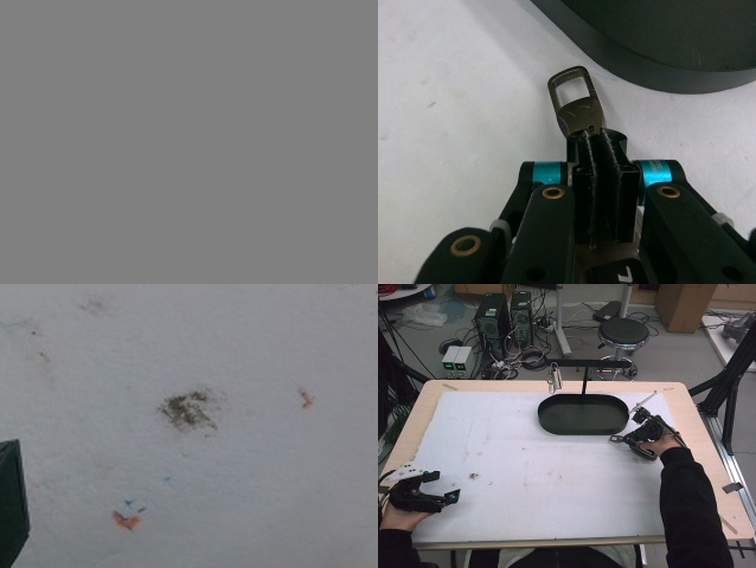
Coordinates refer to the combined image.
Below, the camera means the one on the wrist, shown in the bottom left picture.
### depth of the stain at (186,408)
Close to 6.4 inches.

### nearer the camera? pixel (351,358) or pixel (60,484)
Pixel (60,484), it seems.

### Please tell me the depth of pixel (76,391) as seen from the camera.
Roughly 6.1 inches from the viewpoint.

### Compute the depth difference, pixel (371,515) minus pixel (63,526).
It's 1.1 inches farther away.

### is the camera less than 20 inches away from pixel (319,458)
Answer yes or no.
Yes

